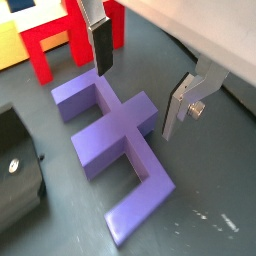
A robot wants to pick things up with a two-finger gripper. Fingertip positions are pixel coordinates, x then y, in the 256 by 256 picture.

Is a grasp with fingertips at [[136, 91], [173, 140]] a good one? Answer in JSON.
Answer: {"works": false, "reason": "off_balance"}

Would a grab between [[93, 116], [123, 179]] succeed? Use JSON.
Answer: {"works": true}

